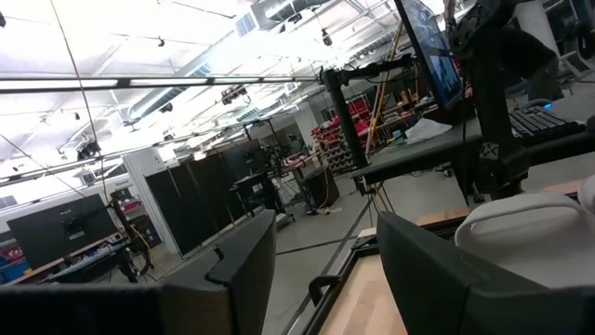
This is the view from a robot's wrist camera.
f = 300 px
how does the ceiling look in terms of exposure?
it's very bright and washed out in places.
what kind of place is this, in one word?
workshop
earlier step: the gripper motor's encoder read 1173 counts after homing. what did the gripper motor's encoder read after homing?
it read 1173 counts after homing.
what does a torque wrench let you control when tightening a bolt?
how much turning force is applied
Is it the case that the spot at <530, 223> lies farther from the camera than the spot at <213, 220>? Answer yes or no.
No.
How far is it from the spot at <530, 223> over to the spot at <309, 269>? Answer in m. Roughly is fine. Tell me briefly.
Somewhere around 3.1m.
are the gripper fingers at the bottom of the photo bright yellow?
no, they're black
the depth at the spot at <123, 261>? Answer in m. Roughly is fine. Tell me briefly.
Maybe 2.8m.
